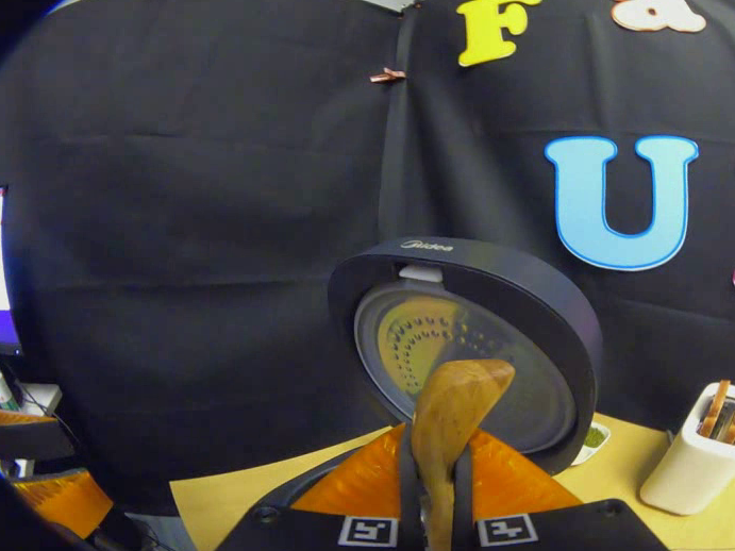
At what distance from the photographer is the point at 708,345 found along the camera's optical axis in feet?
1.277

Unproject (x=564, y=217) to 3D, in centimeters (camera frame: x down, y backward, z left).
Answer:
(-14.3, -63.1, -41.4)

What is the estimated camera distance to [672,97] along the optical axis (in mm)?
380

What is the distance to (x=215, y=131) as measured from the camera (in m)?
0.685

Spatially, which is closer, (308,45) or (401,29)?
(308,45)

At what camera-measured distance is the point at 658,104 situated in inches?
16.20

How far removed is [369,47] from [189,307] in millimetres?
954

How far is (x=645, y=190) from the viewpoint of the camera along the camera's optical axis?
1.581 feet

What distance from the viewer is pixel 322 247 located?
33.96 inches

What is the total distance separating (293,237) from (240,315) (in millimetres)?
248

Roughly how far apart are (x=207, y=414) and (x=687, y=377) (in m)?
1.116

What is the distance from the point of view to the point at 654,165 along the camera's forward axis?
455mm

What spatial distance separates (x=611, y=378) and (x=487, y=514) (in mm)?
723

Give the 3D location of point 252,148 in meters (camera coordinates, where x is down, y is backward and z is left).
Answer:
(-0.339, -0.739, 0.289)

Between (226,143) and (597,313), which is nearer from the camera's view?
(597,313)

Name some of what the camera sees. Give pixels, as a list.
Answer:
- spoon (453, 404)
- raised lid (483, 340)
- white chopstick holder (698, 468)

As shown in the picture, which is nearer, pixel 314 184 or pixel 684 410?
pixel 684 410

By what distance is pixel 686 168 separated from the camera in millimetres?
401
